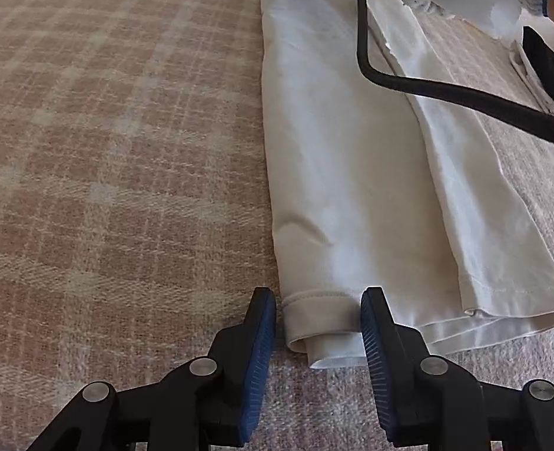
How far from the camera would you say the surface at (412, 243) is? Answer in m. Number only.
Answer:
0.167
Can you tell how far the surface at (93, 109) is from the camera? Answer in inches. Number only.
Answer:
6.3
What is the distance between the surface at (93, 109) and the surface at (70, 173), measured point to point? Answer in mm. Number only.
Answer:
41
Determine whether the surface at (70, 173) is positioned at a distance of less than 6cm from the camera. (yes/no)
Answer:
no
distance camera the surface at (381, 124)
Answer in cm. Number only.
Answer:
21.0
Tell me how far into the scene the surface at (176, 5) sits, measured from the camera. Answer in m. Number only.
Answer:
0.243
